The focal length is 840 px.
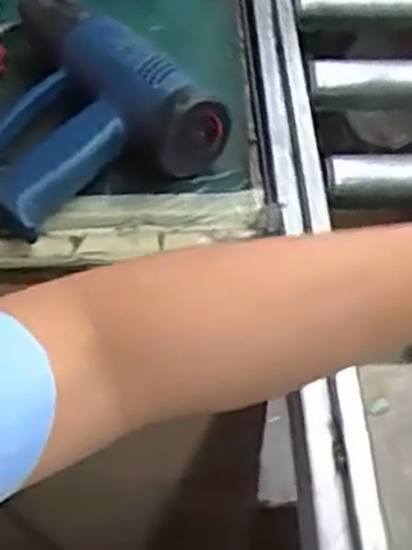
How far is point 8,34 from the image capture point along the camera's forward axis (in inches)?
31.46

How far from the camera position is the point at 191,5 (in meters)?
0.858

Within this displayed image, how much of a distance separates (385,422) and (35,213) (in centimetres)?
29.0

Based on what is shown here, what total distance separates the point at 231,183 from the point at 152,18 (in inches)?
9.78

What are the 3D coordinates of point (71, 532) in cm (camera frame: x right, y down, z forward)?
(-13.6, 26.2, 86.4)

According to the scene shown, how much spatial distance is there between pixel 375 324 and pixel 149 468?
19.16 inches

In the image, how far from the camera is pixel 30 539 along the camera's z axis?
2.874 feet

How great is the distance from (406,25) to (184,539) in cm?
62.9

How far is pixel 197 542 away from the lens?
0.884 meters

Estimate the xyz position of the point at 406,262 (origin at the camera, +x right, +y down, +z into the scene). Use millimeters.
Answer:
(84, -5, 349)

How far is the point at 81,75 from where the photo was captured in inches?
28.00

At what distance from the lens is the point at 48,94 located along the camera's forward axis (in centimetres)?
73.0

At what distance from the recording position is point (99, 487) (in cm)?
82.4

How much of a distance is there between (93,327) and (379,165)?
1.421 feet

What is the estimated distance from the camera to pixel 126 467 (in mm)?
801

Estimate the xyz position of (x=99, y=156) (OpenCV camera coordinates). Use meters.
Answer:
(-0.080, -0.089, 0.650)

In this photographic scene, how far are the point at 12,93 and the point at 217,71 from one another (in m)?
0.182

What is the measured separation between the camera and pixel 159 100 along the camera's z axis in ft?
2.108
